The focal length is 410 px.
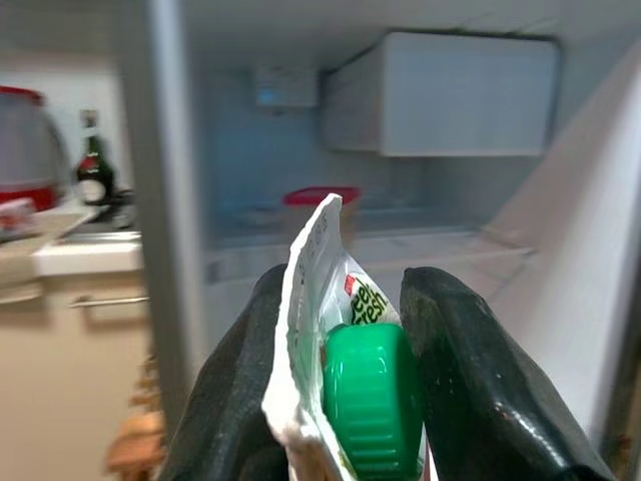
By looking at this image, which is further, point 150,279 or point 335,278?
point 150,279

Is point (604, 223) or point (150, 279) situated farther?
point (604, 223)

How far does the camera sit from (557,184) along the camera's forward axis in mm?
400

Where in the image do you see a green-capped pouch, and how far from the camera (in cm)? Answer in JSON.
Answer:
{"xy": [366, 396], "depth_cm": 7.3}

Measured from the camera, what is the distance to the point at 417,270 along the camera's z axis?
94mm

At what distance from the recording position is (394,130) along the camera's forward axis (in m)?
0.361

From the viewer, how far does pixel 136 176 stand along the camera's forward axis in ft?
0.769

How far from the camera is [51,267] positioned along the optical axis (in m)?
0.641

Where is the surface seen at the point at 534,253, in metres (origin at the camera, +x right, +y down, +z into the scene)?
(0.229, 0.012, 0.437)

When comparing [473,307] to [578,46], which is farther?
[578,46]

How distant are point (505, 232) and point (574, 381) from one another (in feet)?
0.559

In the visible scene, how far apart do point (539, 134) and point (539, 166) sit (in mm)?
40

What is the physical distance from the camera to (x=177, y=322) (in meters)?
0.265

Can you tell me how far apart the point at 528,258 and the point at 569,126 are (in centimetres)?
14.2

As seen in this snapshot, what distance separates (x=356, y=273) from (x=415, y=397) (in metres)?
0.039

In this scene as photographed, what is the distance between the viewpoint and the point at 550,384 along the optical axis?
6.1 cm

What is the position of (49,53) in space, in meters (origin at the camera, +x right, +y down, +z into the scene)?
(-0.576, -0.398, 0.856)

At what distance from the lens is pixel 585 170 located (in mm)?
370
